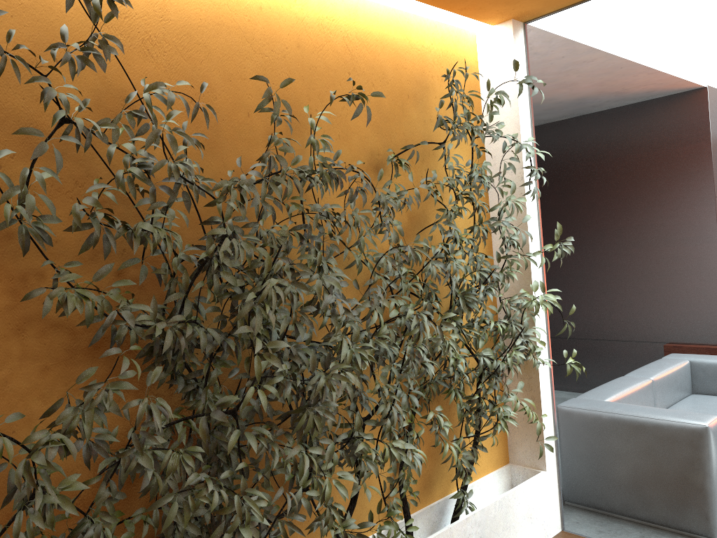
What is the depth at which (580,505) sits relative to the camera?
13.1 feet

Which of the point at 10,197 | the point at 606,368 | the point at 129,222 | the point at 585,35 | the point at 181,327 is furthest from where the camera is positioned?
the point at 606,368

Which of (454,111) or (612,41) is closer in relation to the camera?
(454,111)

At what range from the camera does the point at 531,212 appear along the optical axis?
11.8 ft

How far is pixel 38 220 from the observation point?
1.90 meters

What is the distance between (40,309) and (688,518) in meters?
3.46

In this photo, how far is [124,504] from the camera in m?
2.17

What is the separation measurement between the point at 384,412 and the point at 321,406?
49cm

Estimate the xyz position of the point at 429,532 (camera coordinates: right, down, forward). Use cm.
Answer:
(37, 137, 323)

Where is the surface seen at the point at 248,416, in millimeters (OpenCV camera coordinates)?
(-413, 552, 2326)

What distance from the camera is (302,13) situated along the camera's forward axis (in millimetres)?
2803

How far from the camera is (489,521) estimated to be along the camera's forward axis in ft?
10.5

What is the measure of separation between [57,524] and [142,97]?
1.44m

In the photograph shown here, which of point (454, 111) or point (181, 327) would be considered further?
point (454, 111)

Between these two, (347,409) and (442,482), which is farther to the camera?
(442,482)

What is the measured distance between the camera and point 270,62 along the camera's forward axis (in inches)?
105

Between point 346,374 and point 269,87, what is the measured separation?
108cm

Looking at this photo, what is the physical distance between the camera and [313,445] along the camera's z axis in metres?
2.36

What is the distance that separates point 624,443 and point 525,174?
67.2 inches

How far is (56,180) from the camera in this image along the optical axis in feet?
6.75

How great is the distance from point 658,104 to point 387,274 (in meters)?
4.50

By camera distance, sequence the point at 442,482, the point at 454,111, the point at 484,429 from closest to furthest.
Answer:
the point at 454,111 → the point at 442,482 → the point at 484,429

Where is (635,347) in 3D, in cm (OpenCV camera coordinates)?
(284, 80, 637)
